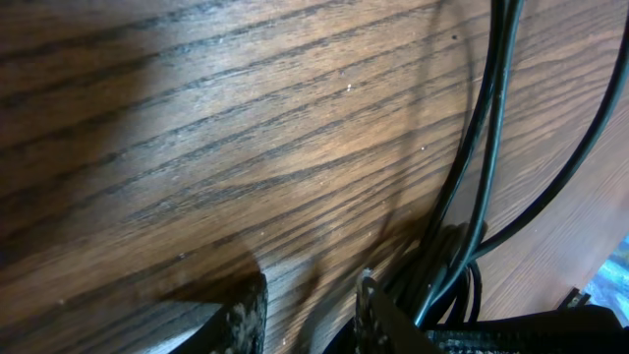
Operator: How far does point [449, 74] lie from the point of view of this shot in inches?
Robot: 4.6 inches
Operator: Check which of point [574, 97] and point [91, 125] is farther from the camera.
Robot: Point [574, 97]
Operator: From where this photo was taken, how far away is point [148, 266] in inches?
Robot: 2.9 inches
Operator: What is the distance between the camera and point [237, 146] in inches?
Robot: 3.0 inches
